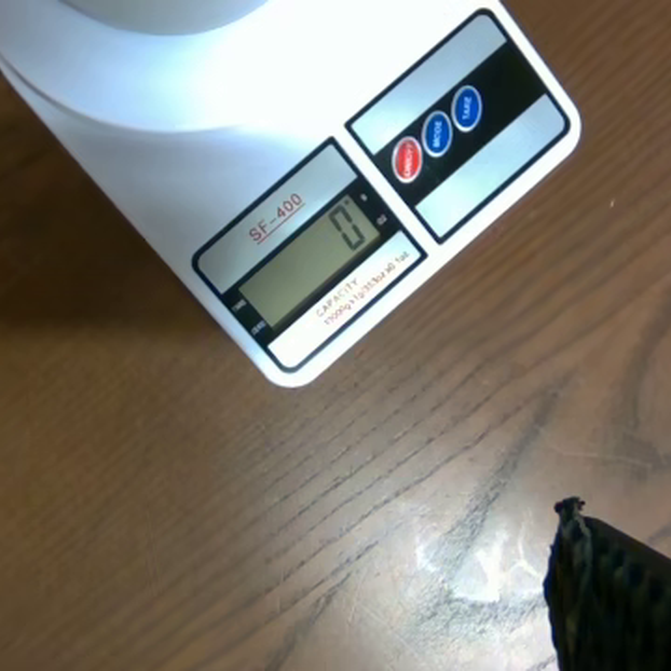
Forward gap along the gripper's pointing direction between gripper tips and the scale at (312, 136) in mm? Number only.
151
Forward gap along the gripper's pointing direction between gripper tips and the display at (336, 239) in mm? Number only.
140
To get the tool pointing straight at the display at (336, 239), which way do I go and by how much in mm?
24 to the right and 8 up
